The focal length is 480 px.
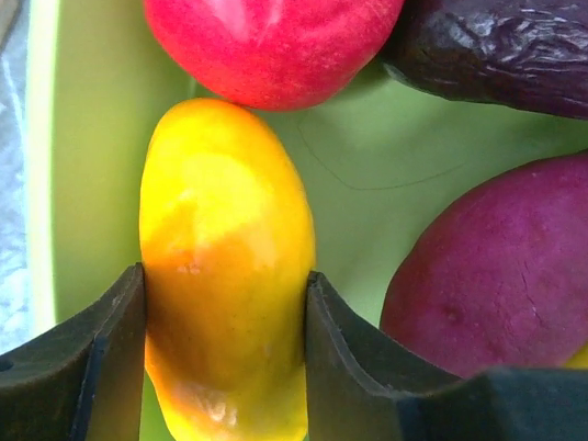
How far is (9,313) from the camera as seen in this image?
0.225 metres

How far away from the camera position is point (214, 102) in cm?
13.9

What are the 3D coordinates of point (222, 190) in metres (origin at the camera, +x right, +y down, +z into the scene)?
(-0.018, -0.008, 0.120)

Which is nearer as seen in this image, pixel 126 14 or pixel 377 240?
pixel 126 14

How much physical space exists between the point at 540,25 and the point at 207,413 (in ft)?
0.428

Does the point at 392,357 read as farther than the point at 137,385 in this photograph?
No

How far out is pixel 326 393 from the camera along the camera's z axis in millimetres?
91

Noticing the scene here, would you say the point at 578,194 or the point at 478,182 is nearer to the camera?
the point at 578,194

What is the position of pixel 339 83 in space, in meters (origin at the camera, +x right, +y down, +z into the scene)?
(0.012, -0.038, 0.133)

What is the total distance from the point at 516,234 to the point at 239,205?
3.06 inches

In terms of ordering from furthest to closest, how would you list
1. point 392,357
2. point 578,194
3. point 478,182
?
point 478,182 → point 578,194 → point 392,357

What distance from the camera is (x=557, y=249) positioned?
0.135 metres

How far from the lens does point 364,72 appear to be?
176mm

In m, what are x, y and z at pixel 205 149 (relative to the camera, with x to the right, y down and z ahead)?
(-0.023, -0.019, 0.124)

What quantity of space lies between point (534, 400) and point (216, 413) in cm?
10.9

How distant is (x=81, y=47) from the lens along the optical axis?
0.408ft

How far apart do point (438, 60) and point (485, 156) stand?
0.049m

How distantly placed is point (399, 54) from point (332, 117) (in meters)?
0.042

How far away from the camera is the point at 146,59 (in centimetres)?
14.7

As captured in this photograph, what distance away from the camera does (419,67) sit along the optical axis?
0.461ft

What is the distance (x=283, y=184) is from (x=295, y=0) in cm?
4.6

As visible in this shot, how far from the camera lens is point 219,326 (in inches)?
4.74

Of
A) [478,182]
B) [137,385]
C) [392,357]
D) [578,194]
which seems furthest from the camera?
[478,182]
